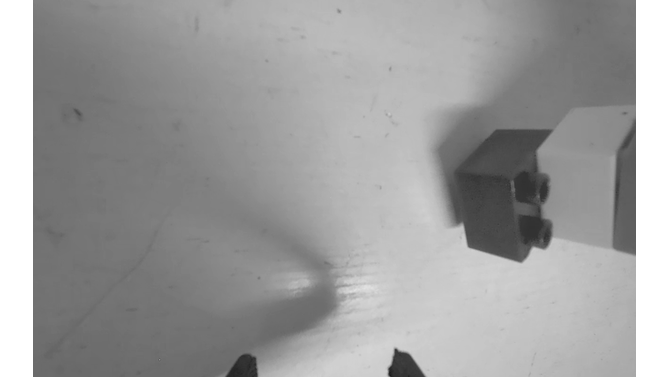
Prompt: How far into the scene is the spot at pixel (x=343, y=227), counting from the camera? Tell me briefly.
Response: 0.105 meters, roughly.

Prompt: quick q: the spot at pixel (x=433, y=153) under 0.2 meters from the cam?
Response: yes

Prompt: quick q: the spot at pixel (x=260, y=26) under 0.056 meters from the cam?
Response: no

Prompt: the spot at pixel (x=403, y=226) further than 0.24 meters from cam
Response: no

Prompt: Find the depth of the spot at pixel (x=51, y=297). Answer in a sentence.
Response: The camera is 0.078 meters from the spot at pixel (x=51, y=297).

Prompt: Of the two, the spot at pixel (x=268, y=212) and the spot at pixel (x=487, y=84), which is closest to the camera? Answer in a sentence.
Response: The spot at pixel (x=268, y=212) is nearer the lens.

